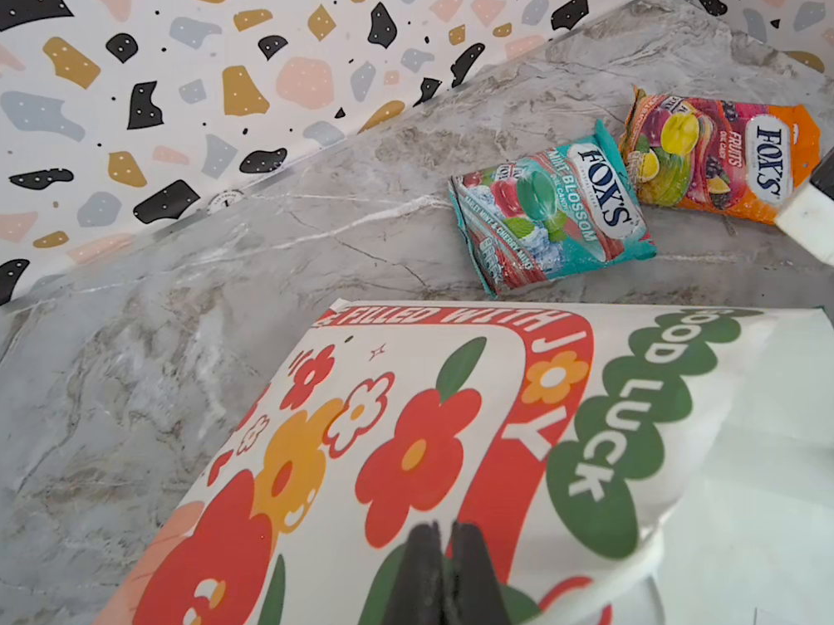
> If the teal packet near (549, 212) were pushed directly toward the centre of the photo, which way would it move in the image, left or right?
A. right B. left
B.
> To move the teal packet near (549, 212) closer to the middle of the picture, which way would it have to go, right or left?
A. left B. right
A.
